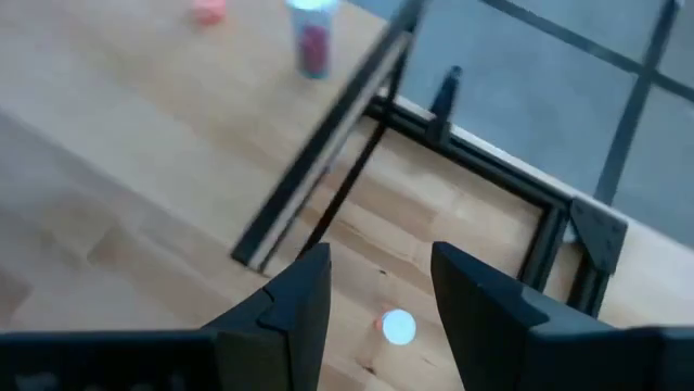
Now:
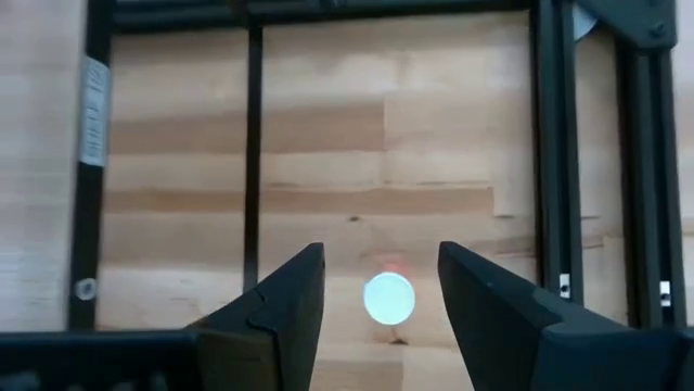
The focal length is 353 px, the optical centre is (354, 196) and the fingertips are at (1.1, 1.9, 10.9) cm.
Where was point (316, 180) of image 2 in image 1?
[372, 235]
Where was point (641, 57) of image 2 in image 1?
[593, 271]
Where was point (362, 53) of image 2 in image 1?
[439, 177]
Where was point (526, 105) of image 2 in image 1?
[518, 263]
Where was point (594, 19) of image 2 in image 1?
[577, 236]
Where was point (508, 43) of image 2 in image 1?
[523, 222]
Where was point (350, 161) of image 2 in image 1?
[399, 235]
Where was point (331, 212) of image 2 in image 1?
[370, 259]
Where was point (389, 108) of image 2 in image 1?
[439, 217]
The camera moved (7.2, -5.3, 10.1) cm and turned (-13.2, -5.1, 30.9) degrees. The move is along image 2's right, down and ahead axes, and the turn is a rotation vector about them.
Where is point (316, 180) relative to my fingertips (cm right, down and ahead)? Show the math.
Same point in image 1: (372, 235)
Lens distortion: small
With the camera's turn undone = (372, 235) rotated by (13.2, 5.1, -30.9) degrees = (399, 134)
Disparity in x = 399 − 316 = 83 px
Pixels from centre = 399 − 354 = 45 px
Depth = (focal length × move right − pixels from centre × move ahead) ÷ disparity = (353 × 7.2 − 45 × 10.1) ÷ 83 = (2541.6 − 454.5) ÷ 83 = 2087.1 ÷ 83 = 25.1 cm
Right of the camera = (x − centre x) × depth ÷ focal length = (316 − 354) × 25.1 ÷ 353 = -2.7 cm
Down from the camera = (y − centre y) × depth ÷ focal length = (180 − 196) × 25.1 ÷ 353 = -1.1 cm
Offset = (right, down, depth) − fingertips = (-2.7, -1.1, 25.1) − (1.1, 1.9, 10.9) = (-3.8, -3.0, 14.2) cm
Between the fingers? no
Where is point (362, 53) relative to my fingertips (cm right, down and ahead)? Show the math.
Same point in image 1: (439, 177)
Lens distortion: small
With the camera's turn undone = (439, 177) rotated by (13.2, 5.1, -30.9) degrees = (431, 41)
Disparity in x = 431 − 362 = 69 px
Pixels from centre = 431 − 354 = 77 px
Depth = (focal length × move right − pixels from centre × move ahead) ÷ disparity = (353 × 7.2 − 77 × 10.1) ÷ 69 = (2541.6 − 777.7) ÷ 69 = 1763.9 ÷ 69 = 25.6 cm
Right of the camera = (x − centre x) × depth ÷ focal length = (362 − 354) × 25.6 ÷ 353 = 0.6 cm
Down from the camera = (y − centre y) × depth ÷ focal length = (53 − 196) × 25.6 ÷ 353 = -10.4 cm
Offset = (right, down, depth) − fingertips = (0.6, -10.4, 25.6) − (1.1, 1.9, 10.9) = (-0.5, -12.3, 14.7) cm
Between the fingers? no
